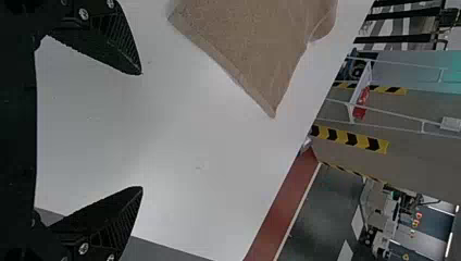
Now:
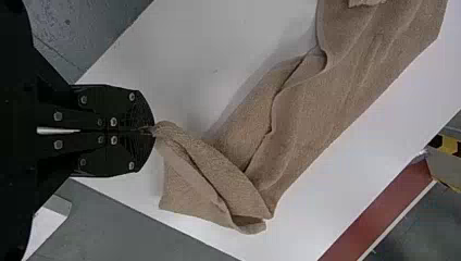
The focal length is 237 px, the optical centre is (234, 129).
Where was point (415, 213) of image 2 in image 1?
[312, 193]
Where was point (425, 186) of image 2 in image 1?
[315, 169]
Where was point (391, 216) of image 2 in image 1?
[297, 200]
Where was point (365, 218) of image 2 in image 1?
[279, 207]
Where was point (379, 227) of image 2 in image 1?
[290, 212]
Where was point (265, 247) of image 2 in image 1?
[211, 234]
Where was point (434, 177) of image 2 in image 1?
[319, 160]
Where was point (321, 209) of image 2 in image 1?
[251, 187]
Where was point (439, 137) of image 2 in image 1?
[316, 127]
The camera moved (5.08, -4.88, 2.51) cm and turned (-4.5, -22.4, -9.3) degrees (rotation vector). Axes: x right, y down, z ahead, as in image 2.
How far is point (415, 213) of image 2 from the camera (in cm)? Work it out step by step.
Same point in image 1: (312, 193)
Lens distortion: small
Corrected for the turn = (312, 193) rotated by (4.5, 22.4, 9.3) degrees = (419, 208)
Parallax in y = 208 − 213 = -5 px, too small to triangulate
Depth ≈ 273.0 cm
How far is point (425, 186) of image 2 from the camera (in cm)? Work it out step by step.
Same point in image 1: (315, 169)
Lens distortion: small
Corrected for the turn = (315, 169) rotated by (4.5, 22.4, 9.3) degrees = (430, 182)
Parallax in x = 430 − 425 = 5 px, too small to triangulate
Depth ≈ 256.3 cm
